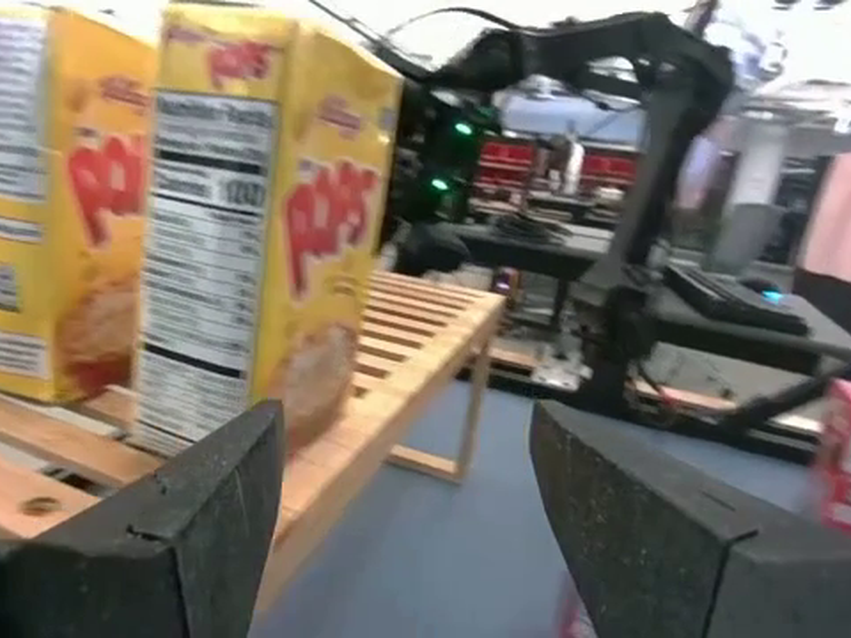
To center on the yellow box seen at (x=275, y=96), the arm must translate left.
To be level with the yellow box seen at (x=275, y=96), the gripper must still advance 4 centimetres.
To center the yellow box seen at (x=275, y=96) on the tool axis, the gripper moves 3 centimetres to the left and 6 centimetres up.
